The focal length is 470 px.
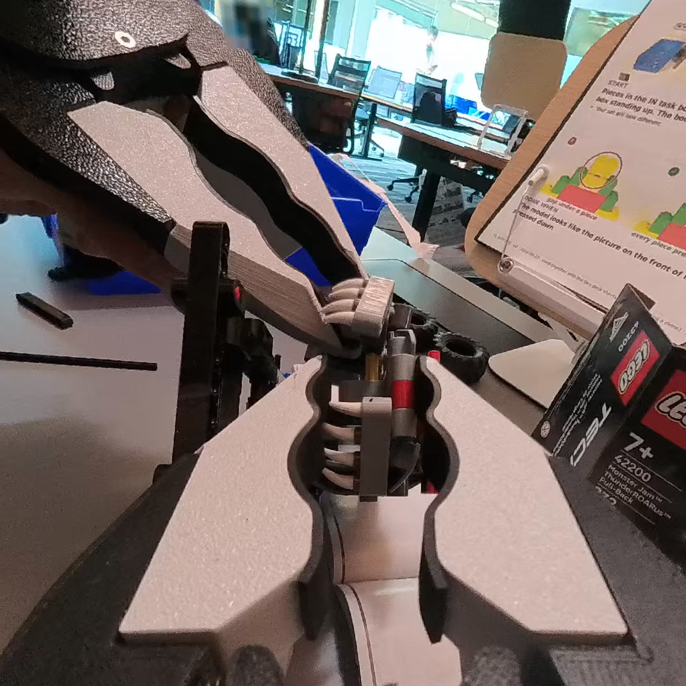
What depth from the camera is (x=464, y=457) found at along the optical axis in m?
0.09

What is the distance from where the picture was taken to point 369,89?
5.26m

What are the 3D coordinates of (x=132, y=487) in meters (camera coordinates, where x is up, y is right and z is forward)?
(-0.078, -0.109, 0.247)

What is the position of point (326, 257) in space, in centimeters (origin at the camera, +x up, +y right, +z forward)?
(2.9, -0.5, 18.0)

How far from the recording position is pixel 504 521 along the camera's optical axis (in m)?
0.07

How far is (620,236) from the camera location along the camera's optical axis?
0.34 m

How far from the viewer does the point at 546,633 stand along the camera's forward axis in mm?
56

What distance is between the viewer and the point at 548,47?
5.527 feet

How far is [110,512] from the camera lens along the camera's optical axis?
23.2 centimetres

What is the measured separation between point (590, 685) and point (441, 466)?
5.0 centimetres

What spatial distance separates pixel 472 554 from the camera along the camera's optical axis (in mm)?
68

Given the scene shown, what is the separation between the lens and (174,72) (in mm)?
177

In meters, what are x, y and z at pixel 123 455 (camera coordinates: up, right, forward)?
(-0.065, -0.122, 0.266)
